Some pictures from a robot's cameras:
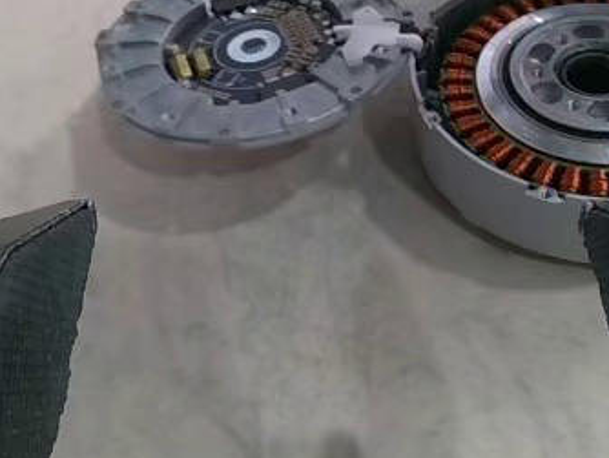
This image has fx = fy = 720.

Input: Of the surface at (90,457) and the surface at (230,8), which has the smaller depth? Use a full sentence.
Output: Between the surface at (230,8) and the surface at (90,457), the nearer to the camera turns out to be the surface at (90,457).
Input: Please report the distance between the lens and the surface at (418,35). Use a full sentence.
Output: The surface at (418,35) sits 7.6 in from the camera.
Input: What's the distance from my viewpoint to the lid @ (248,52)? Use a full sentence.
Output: The lid @ (248,52) lies at roughly 8.2 in from the camera.
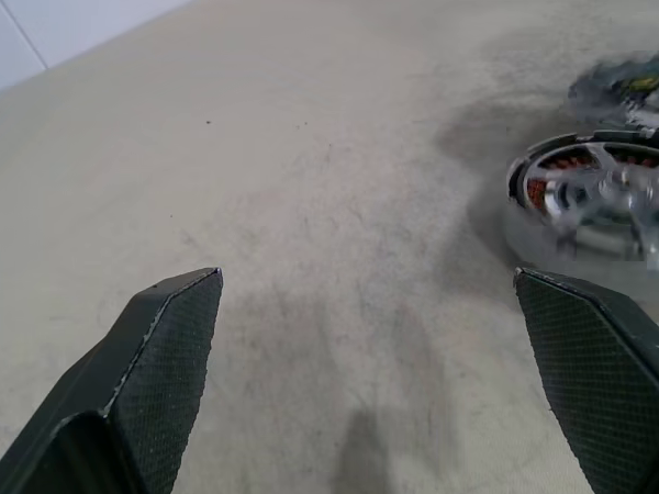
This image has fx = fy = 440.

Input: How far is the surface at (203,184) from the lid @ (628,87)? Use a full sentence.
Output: The distance separating the surface at (203,184) and the lid @ (628,87) is roughly 10.5 in.
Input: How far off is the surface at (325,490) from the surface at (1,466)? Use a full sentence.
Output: Taking depth into account, the surface at (1,466) and the surface at (325,490) are 4.8 in apart.
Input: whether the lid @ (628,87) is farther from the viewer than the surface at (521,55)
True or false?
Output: False
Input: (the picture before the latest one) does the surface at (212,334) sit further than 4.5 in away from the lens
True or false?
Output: True
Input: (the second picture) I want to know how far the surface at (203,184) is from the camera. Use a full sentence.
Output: Along the camera's viewing axis, the surface at (203,184) is 12.1 in out.
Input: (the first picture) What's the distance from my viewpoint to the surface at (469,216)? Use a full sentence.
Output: The camera is separated from the surface at (469,216) by 7.3 in.
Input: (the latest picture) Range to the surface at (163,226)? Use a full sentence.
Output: The range from the camera to the surface at (163,226) is 11.1 in.
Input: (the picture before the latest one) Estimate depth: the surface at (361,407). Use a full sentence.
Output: The estimated depth of the surface at (361,407) from the camera is 6.7 in.
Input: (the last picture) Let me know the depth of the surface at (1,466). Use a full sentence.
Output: In camera coordinates, the surface at (1,466) has a depth of 2.1 in.
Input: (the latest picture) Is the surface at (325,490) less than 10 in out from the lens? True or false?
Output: True
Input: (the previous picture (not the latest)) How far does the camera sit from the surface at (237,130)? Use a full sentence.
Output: The surface at (237,130) appears at a camera distance of 7.2 in.
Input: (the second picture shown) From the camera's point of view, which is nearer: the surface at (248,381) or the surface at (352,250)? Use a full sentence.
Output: For the surface at (248,381) versus the surface at (352,250), closer to the camera is the surface at (248,381).
